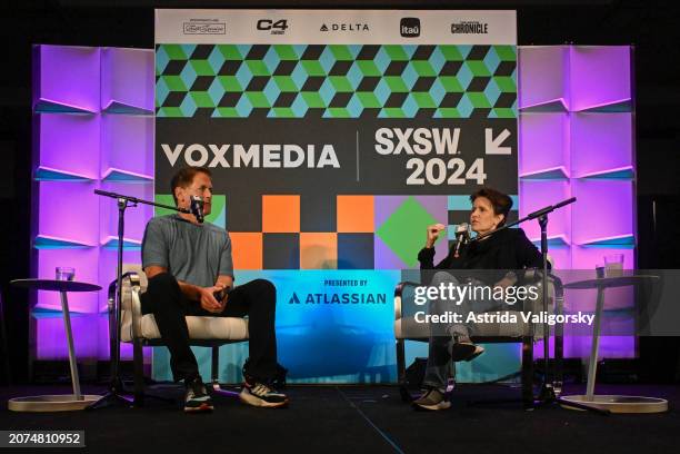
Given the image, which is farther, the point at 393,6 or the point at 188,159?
the point at 393,6

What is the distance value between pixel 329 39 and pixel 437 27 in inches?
27.0

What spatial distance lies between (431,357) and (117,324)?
143 cm

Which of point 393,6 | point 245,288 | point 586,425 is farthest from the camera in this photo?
point 393,6

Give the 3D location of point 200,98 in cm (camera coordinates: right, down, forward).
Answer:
(-87, -80, 535)

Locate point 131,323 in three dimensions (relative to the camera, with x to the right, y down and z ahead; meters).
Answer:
(-0.92, 0.42, 3.77)

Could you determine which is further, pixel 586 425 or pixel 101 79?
pixel 101 79

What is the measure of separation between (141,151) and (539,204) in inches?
98.3

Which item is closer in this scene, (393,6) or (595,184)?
(595,184)

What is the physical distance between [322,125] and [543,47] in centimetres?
149

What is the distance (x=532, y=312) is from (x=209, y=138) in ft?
8.15

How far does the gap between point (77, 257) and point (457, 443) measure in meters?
3.26

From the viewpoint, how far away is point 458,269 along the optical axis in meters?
4.13

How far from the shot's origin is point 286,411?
3.66 m

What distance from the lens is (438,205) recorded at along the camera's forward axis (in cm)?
531

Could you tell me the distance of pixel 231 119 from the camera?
17.5ft

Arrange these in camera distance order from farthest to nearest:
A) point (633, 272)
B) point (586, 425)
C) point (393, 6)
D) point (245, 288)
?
point (393, 6)
point (633, 272)
point (245, 288)
point (586, 425)

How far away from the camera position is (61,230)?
522cm

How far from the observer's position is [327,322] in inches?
207

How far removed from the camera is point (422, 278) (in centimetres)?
433

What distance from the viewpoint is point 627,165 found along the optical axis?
5348 millimetres

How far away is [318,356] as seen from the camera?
5246 mm

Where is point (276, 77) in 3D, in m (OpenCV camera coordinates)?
(-0.40, -0.94, 5.39)
